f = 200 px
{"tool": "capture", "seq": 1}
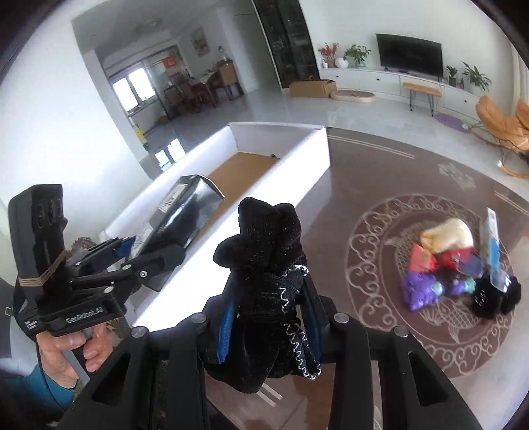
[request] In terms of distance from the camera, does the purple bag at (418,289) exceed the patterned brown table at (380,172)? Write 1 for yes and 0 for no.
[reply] 0
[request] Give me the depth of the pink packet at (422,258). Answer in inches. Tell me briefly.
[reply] 9.0 inches or so.
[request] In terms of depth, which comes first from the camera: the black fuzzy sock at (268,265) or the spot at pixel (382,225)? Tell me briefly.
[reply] The black fuzzy sock at (268,265) is closest.
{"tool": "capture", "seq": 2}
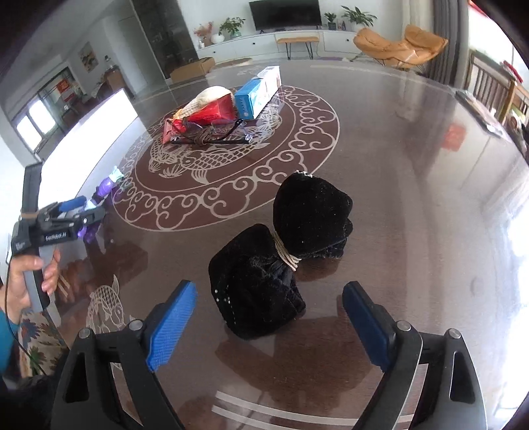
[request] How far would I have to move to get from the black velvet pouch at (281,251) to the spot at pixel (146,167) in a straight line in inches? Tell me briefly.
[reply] 9.3 inches or so.
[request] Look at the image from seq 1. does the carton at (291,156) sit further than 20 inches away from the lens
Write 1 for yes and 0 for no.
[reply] 0
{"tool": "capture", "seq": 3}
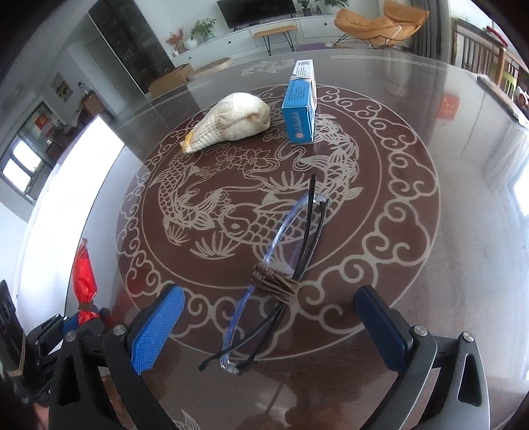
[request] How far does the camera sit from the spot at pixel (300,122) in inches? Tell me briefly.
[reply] Roughly 5.7 inches.
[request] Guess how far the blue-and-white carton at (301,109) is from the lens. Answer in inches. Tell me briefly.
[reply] I'd say 5.3 inches.
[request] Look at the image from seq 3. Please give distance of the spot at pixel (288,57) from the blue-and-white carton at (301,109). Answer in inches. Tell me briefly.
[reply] Around 11.5 inches, point to point.
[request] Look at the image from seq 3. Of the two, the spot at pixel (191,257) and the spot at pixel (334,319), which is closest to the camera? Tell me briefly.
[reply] The spot at pixel (334,319) is the nearer one.
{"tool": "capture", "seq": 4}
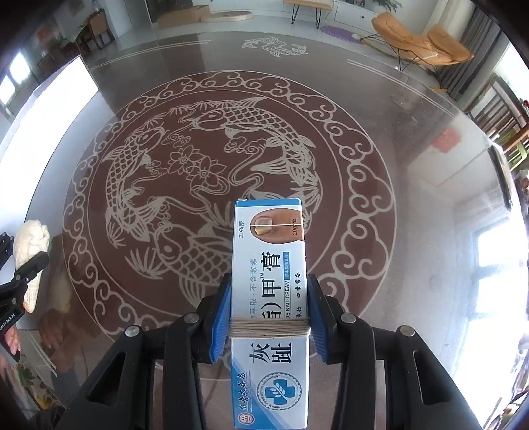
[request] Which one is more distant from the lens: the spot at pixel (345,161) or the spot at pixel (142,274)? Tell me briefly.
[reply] The spot at pixel (345,161) lies farther out.
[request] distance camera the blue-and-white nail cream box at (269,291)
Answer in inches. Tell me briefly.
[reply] Depth: 4.0 inches.
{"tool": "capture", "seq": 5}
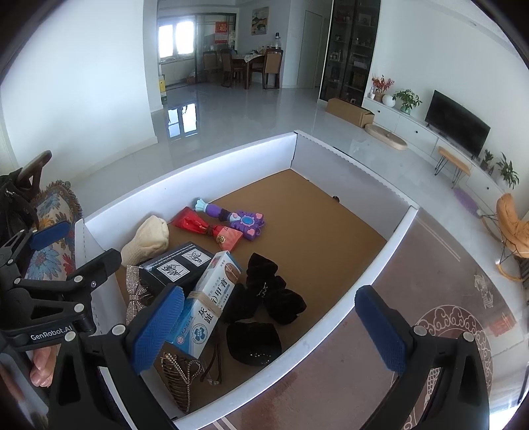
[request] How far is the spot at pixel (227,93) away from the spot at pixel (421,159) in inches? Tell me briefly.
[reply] My estimate is 128.2 inches.
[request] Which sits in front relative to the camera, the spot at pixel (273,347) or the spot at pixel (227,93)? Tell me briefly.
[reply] The spot at pixel (273,347) is the nearer one.
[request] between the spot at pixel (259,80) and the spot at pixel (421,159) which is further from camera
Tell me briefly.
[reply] The spot at pixel (259,80) is deeper.
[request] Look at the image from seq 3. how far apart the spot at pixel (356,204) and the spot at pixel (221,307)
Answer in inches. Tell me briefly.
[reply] Roughly 4.5 inches.
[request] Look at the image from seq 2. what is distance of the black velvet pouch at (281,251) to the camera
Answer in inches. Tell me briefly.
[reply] I'd say 4.4 inches.
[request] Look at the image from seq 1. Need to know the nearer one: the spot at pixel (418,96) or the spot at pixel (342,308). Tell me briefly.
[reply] The spot at pixel (342,308) is closer.
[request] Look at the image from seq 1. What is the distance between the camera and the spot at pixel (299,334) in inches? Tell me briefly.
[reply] 3.7 inches, roughly.
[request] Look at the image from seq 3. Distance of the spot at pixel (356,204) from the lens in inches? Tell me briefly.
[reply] Approximately 5.1 inches.
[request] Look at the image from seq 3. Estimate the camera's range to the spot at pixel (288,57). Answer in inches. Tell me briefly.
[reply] 11.7 inches, roughly.
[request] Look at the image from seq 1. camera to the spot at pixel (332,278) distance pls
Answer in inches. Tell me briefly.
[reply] 10.9 inches from the camera.
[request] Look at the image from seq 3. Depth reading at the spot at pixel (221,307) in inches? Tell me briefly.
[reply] It's roughly 4.9 inches from the lens.
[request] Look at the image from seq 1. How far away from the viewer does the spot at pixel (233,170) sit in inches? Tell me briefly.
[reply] About 21.0 inches.
